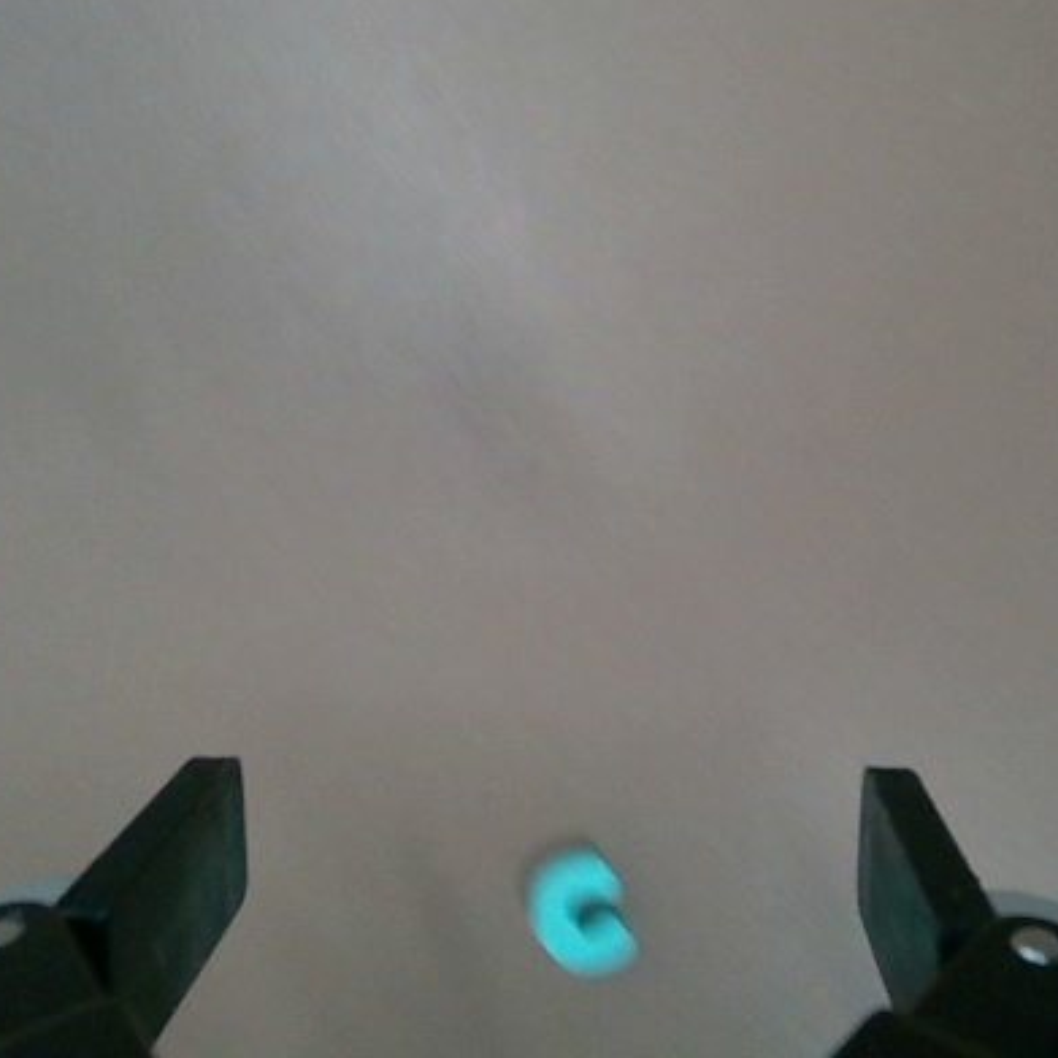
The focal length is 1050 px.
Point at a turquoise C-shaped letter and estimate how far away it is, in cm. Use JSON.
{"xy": [577, 902], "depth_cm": 26.0}
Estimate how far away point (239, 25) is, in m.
0.278
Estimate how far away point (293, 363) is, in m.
0.272
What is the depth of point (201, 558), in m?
0.265
